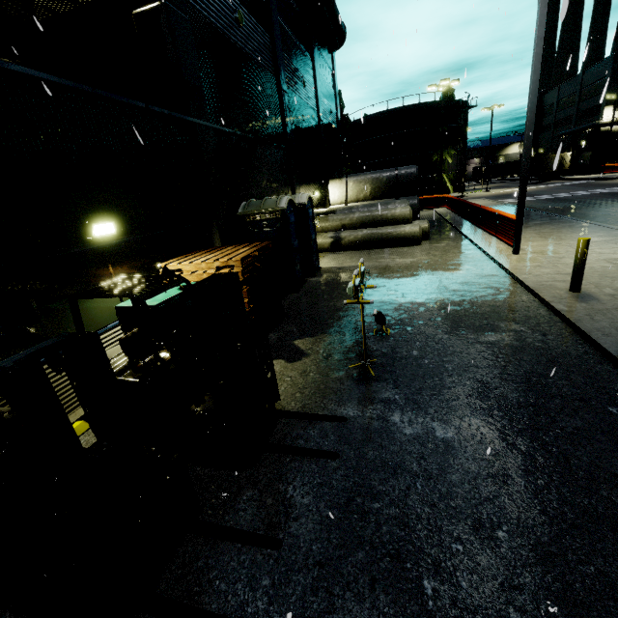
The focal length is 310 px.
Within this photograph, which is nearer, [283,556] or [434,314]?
[283,556]

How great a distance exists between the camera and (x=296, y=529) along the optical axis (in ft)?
9.73

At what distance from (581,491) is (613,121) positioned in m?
61.9

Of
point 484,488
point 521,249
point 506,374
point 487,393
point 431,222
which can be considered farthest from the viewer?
point 431,222

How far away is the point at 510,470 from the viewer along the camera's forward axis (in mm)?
3256

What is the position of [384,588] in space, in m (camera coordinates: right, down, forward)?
(0.60, 2.22, 2.45)

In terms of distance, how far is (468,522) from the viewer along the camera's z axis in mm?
2826

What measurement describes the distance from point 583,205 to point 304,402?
2568cm

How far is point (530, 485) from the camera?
3082 mm

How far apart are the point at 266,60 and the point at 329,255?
28.5 ft

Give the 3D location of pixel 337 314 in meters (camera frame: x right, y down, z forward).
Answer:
(0.73, 0.14, 7.91)

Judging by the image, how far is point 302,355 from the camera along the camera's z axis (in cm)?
612

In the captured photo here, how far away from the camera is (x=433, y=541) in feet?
8.93

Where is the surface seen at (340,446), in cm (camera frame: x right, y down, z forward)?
(39, 172, 385)

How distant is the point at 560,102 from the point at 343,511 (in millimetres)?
79538

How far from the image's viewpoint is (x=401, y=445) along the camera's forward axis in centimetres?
375

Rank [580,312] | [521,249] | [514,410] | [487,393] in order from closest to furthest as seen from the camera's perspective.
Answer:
[514,410], [487,393], [580,312], [521,249]

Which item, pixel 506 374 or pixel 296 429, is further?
pixel 506 374

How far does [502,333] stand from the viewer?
5941mm

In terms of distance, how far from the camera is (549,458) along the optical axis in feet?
10.9

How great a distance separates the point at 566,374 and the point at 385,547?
3.83 metres

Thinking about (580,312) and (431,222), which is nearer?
(580,312)

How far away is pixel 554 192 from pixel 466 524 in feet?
127
